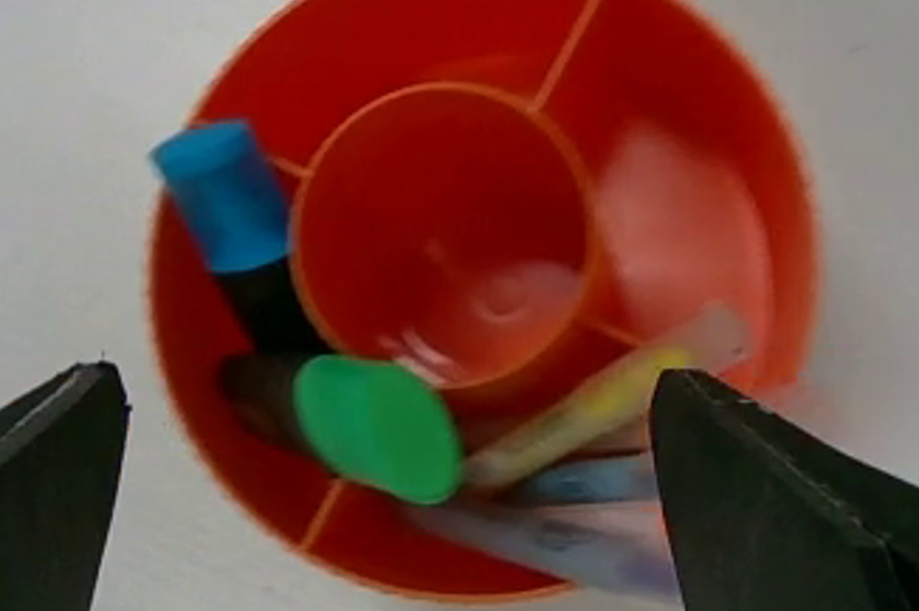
left or right from the jaws to the orange organiser seen at column 731, row 130: right
gripper tip distance to the green-capped highlighter seen at column 379, row 426: 4.9 cm
the orange organiser seen at column 731, row 130 ahead of fingertips along the tool axis: 11.4 cm
